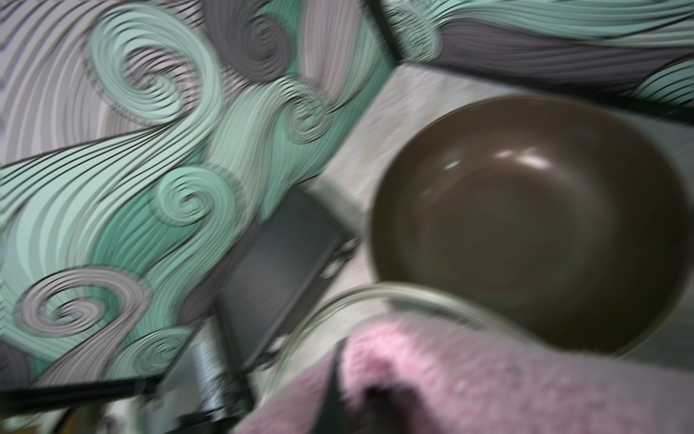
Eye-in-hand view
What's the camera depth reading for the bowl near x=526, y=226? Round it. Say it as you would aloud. thirty-two centimetres
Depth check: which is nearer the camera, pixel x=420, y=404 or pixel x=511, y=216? pixel x=420, y=404
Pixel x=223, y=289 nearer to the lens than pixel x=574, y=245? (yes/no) no
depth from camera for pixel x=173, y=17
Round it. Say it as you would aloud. thirty-seven centimetres
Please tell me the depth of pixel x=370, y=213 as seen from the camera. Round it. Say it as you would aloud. thirty-seven centimetres
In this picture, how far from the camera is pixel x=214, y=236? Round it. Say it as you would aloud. fifty-seven centimetres
